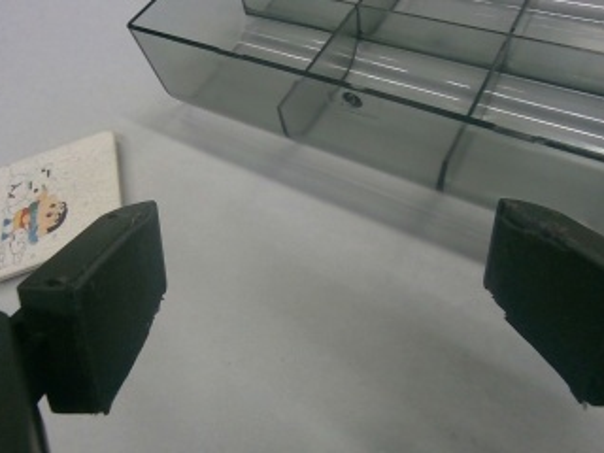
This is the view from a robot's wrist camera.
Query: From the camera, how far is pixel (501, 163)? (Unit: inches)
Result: 4.2 inches
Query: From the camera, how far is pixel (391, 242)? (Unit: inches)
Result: 5.5 inches
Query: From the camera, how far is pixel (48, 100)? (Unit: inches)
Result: 7.9 inches
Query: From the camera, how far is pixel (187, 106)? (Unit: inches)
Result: 7.3 inches
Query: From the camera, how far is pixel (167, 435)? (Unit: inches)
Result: 4.7 inches
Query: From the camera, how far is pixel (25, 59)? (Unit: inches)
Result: 8.8 inches
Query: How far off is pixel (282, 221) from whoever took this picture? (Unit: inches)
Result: 5.9 inches
